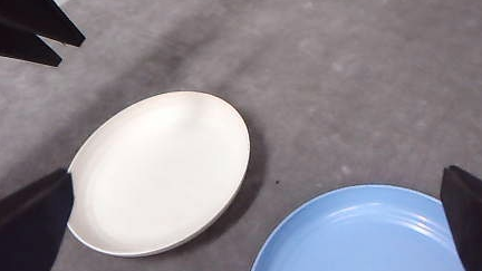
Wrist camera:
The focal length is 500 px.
Measured from the fingertips, the white plate at (162, 167) is 434 mm away.
Centering the tool tip on the blue plate at (363, 259) calls for a sideways translation of 86 mm right.
In this camera frame, the fingers aim at the blue plate at (363, 259) once they move down.
Measured along the approach axis, the fingertips are short of the blue plate at (363, 259) by 222 mm.
